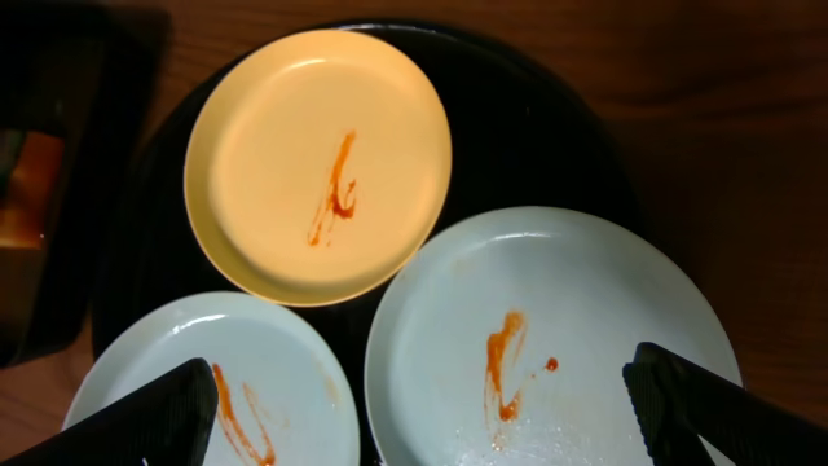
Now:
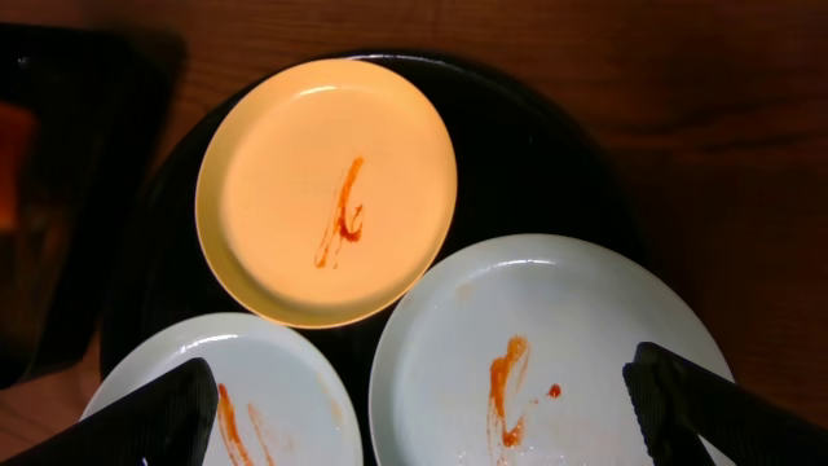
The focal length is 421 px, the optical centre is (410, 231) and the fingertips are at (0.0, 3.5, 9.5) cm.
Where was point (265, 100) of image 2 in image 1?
[253, 73]
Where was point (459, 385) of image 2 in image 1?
[456, 360]
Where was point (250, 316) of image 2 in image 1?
[243, 295]
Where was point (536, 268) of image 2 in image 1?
[533, 242]
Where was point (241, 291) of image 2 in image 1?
[233, 270]
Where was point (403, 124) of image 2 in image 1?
[395, 97]
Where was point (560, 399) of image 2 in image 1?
[557, 372]
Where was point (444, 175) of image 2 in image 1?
[438, 148]
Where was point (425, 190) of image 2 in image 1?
[420, 165]
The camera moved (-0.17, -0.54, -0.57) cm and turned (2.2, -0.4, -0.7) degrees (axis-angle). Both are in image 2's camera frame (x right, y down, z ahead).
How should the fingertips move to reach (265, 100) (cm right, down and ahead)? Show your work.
In image 1: (253, 73)
Lens distortion: small
With the camera's turn undone = (253, 73) rotated by (-2.2, 0.4, 0.7) degrees = (260, 90)
Shift in y = 90 - 100 = -10 px
Pixels from centre = 90 - 231 = -141 px
Depth = (focal length * move down - pixels from centre * move ahead) / shift = (421 * (-0.54) - (-141) * (-0.57)) / (-10) = (-227.34 - 80.37) / (-10) = -307.71 / (-10) = 30.8 cm
Right of the camera = (x - centre x) * depth / focal length = (265 - 410) * 30.8 / 421 = -10.6 cm
Down from the camera = (y - centre y) * depth / focal length = (100 - 231) * 30.8 / 421 = -9.6 cm
Offset = (right, down, depth) - fingertips = (-10.6, -9.6, 30.8) - (0.0, 3.5, 9.5) = (-10.6, -13.1, 21.3) cm
Between the fingers? no
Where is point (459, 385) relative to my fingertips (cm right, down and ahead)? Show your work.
In image 1: (456, 360)
Lens distortion: small
With the camera's turn undone = (456, 360) rotated by (-2.2, 0.4, 0.7) degrees = (458, 379)
Shift in y = 379 - 385 = -6 px, too small to triangulate
Depth by eye: about 24.7 cm
Right of the camera = (x - centre x) * depth / focal length = (459 - 410) * 24.7 / 421 = 2.9 cm
Down from the camera = (y - centre y) * depth / focal length = (385 - 231) * 24.7 / 421 = 9.0 cm
Offset = (right, down, depth) - fingertips = (2.9, 9.0, 24.7) - (0.0, 3.5, 9.5) = (2.9, 5.5, 15.2) cm
Between the fingers? no
